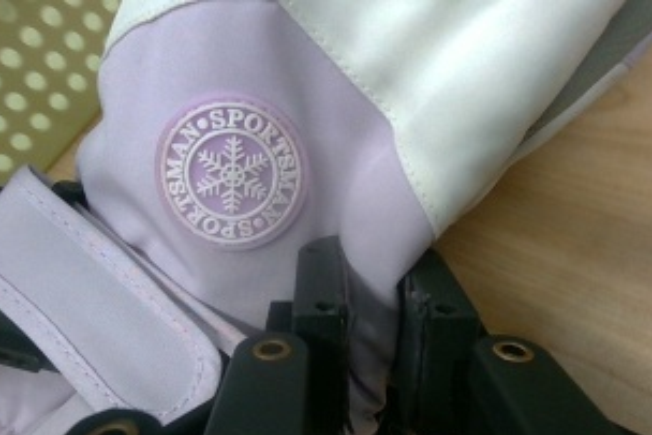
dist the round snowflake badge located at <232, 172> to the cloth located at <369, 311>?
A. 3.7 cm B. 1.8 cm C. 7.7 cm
A
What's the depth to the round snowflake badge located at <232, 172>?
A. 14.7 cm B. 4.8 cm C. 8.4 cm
C
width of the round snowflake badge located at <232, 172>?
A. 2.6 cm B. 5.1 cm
A
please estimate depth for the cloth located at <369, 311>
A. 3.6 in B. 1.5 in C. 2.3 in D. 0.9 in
A
